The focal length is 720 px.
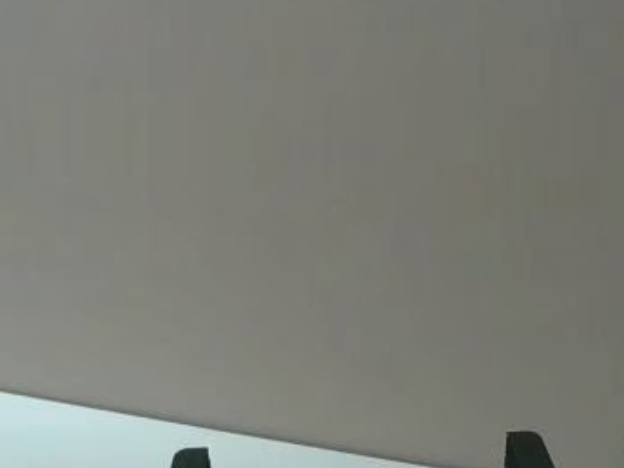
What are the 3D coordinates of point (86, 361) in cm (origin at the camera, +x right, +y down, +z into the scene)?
(-15.9, 9.0, 50.9)

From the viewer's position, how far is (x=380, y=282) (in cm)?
41.3

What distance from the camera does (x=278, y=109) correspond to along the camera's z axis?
39.0 cm

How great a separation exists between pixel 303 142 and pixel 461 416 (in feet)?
0.64

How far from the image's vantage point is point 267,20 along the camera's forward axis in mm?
374

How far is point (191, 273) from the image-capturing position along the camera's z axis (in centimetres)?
45.3

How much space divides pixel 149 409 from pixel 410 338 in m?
0.20

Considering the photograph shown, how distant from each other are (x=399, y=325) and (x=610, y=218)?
5.31 inches

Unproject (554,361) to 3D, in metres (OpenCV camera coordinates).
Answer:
(0.139, 0.074, 0.402)

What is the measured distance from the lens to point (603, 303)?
378 millimetres

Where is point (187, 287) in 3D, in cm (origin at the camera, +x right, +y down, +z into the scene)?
(-7.9, 3.4, 45.8)

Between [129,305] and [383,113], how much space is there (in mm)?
220

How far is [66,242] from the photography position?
1.552 ft

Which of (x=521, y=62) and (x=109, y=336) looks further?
(x=109, y=336)

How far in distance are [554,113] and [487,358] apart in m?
0.15

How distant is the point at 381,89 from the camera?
0.37 metres

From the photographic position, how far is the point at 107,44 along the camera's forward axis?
408 millimetres

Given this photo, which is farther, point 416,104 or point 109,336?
point 109,336

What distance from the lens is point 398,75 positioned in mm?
364

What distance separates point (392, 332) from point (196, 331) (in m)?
0.13

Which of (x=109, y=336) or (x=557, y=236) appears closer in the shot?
(x=557, y=236)
